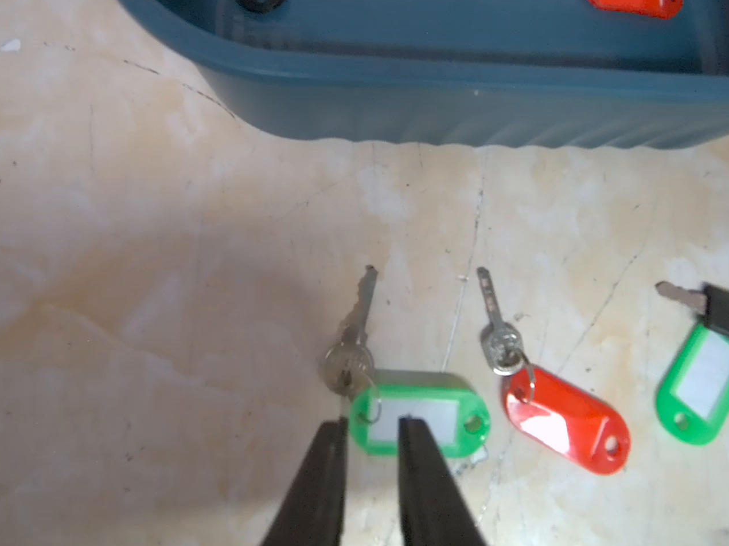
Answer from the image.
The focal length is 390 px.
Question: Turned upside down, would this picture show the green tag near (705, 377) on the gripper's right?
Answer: no

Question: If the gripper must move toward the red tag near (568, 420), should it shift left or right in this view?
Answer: right

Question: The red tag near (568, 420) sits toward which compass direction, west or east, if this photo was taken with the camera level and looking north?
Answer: east

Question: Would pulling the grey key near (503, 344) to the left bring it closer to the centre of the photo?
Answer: yes

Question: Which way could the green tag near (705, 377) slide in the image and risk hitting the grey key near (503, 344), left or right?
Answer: left

